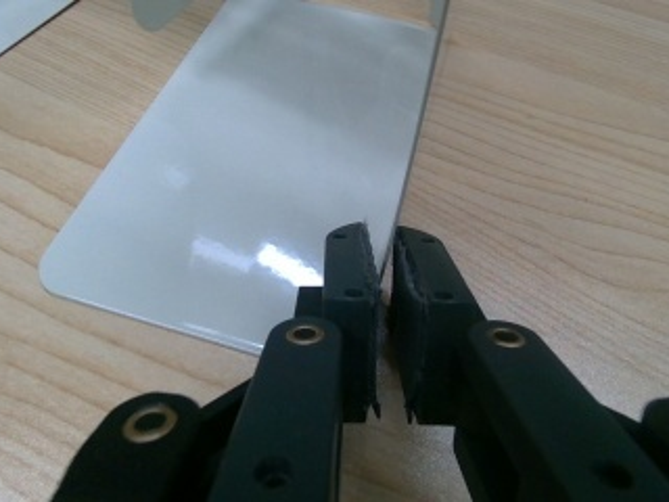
Camera distance of the spot at (659, 86) (m)?

0.16 m

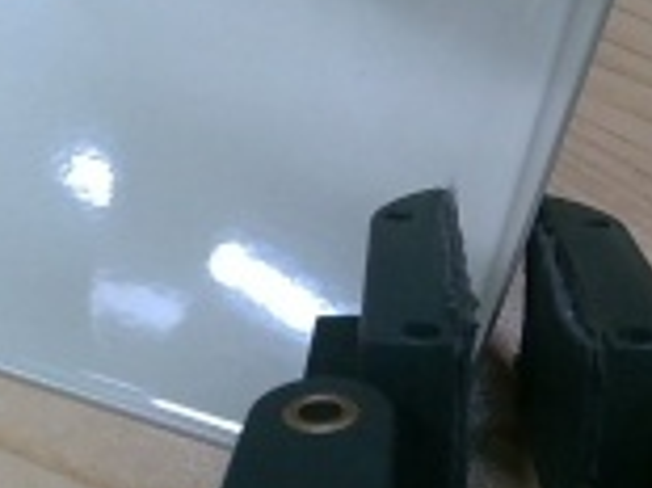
Camera distance of the spot at (469, 111) (m)?

0.13 m

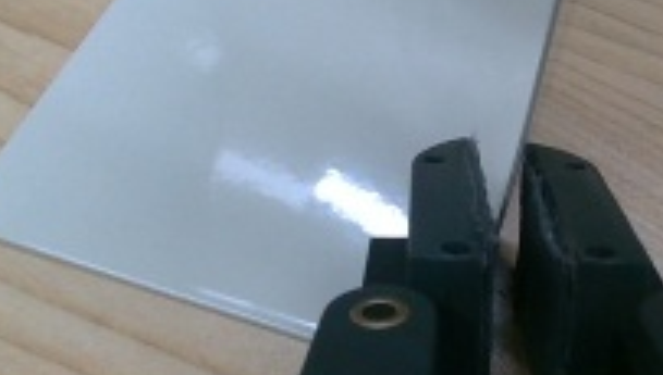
Camera distance of the spot at (589, 105) (m)?

0.12 m

